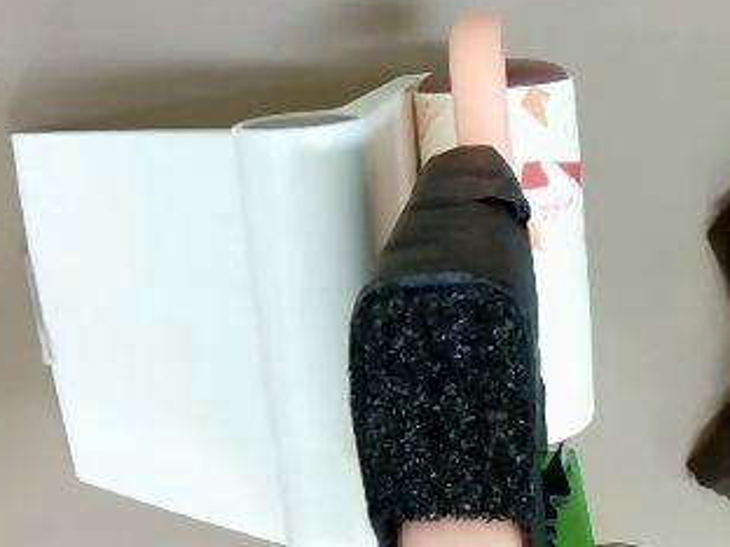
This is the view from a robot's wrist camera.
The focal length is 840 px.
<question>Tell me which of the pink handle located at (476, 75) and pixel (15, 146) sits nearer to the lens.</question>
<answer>The pink handle located at (476, 75).</answer>
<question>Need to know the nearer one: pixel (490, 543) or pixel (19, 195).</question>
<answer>Pixel (490, 543).</answer>
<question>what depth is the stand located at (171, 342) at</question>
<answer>199 millimeters.</answer>
